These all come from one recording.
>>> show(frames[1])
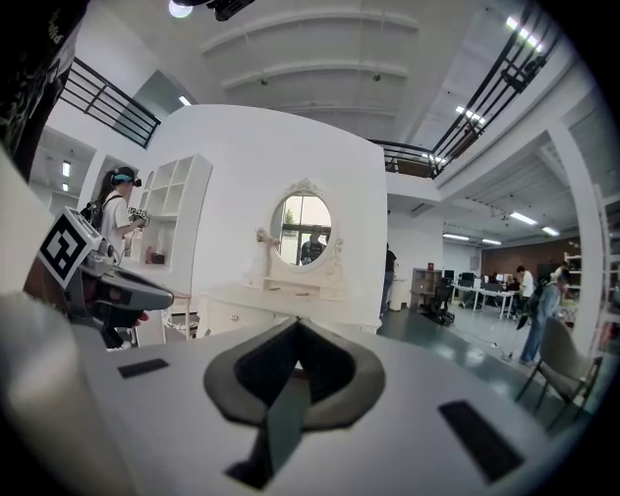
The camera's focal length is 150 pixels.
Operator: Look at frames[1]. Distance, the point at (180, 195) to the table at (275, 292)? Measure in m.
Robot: 1.229
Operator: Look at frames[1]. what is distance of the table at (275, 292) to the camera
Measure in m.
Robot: 0.938
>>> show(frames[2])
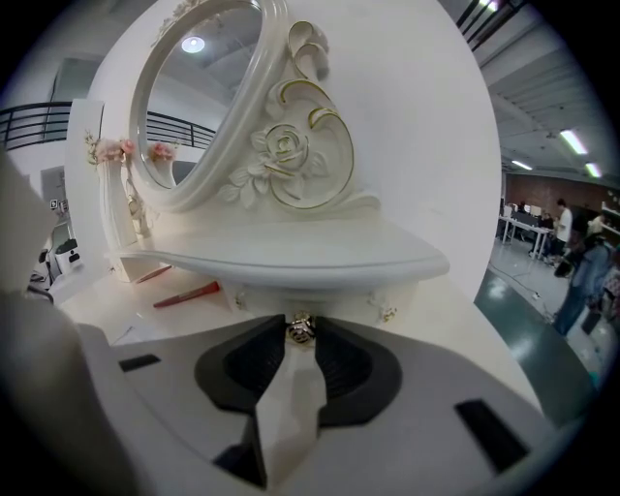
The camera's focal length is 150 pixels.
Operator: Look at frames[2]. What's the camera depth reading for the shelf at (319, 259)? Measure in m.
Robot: 0.082
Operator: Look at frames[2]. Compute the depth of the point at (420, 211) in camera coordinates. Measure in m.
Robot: 0.172
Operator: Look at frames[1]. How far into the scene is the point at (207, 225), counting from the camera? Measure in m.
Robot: 1.205
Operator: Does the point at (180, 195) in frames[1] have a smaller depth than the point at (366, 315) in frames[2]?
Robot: Nope
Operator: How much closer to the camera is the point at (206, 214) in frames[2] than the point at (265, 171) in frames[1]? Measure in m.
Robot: 0.920
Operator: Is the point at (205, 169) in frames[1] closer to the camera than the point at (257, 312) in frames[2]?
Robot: Nope
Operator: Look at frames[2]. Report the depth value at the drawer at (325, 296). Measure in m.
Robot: 0.105
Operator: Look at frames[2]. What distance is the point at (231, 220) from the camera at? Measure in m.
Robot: 0.229
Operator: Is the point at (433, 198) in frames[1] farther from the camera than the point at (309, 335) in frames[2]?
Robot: Yep
